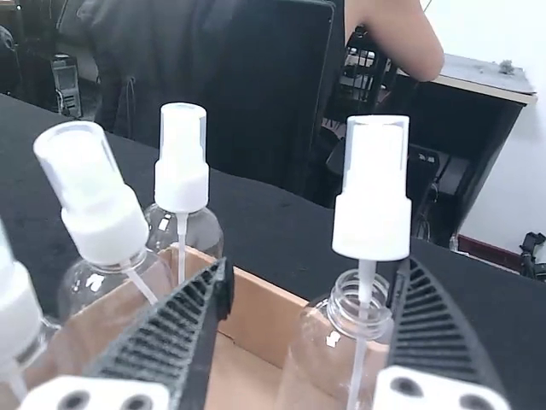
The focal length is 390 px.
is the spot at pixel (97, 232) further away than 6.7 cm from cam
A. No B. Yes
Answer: B.
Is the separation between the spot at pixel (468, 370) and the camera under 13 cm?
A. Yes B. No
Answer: A.
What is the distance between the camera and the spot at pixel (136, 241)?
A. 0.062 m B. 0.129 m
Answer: B.
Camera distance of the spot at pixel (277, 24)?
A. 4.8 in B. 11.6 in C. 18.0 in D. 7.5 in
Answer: C.
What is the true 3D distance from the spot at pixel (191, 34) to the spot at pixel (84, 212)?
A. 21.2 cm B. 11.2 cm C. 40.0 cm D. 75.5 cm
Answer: C.
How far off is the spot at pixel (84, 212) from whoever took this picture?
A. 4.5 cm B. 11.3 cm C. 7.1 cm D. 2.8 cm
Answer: B.
